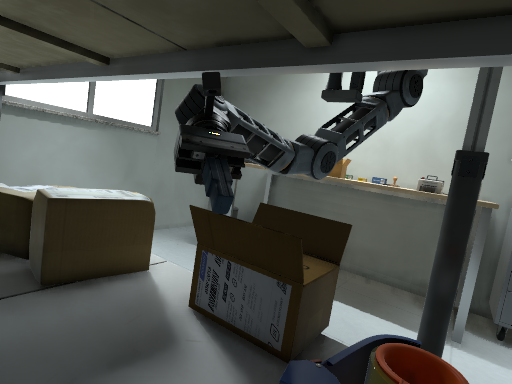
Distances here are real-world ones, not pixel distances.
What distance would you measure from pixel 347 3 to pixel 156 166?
10.108 feet

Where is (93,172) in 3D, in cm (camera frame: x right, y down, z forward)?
(-142.6, -17.1, 267.2)

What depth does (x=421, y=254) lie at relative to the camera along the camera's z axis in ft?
8.471

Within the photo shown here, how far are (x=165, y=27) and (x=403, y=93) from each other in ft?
2.285

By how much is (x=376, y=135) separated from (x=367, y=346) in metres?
2.730

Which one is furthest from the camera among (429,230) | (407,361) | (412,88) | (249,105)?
(249,105)

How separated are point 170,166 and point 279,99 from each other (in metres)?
1.412

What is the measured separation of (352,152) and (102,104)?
2.328 m

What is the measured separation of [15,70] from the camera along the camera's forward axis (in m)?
1.020

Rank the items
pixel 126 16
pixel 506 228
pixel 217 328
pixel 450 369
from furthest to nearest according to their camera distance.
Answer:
pixel 506 228 > pixel 126 16 > pixel 217 328 > pixel 450 369

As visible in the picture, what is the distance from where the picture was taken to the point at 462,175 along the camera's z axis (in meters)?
0.616

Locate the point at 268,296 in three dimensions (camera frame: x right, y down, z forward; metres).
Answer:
(0.016, 0.131, 0.383)

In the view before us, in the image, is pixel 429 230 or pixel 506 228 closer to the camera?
pixel 506 228

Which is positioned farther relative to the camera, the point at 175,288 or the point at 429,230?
the point at 429,230

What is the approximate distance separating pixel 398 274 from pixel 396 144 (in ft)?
3.764

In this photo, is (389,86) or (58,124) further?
(58,124)

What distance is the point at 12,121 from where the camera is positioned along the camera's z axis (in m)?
2.143

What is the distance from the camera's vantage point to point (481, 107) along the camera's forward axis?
0.611 m

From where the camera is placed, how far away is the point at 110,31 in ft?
1.792

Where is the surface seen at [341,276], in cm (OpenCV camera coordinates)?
(77.7, 76.8, 276.9)

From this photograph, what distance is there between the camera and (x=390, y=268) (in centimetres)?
271.8

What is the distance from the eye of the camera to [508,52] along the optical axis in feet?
1.024

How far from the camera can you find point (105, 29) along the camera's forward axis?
54.0 cm
